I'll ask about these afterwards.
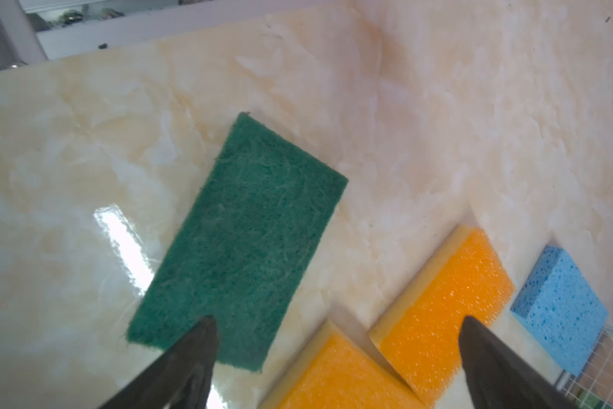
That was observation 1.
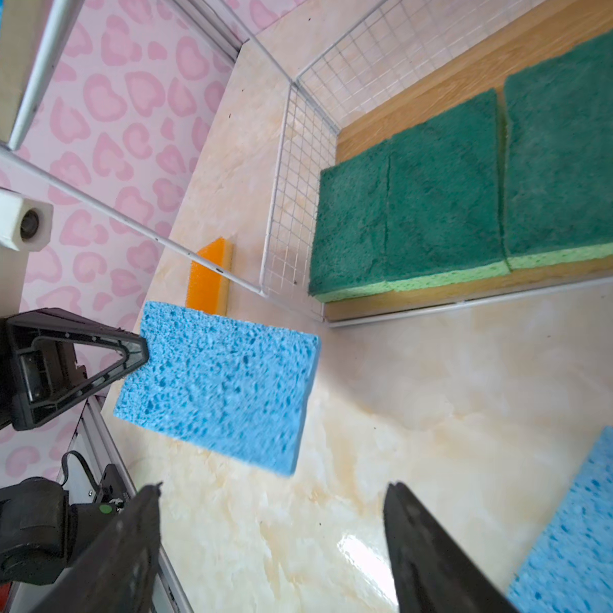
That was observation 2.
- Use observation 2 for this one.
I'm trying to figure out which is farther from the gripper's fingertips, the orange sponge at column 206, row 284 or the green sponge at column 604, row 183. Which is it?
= orange sponge
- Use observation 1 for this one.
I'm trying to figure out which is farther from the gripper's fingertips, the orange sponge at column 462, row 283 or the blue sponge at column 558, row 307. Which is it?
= blue sponge
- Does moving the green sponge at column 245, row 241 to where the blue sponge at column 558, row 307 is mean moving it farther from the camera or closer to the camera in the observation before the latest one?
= farther
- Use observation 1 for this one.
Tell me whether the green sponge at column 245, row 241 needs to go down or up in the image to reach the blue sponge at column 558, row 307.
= down
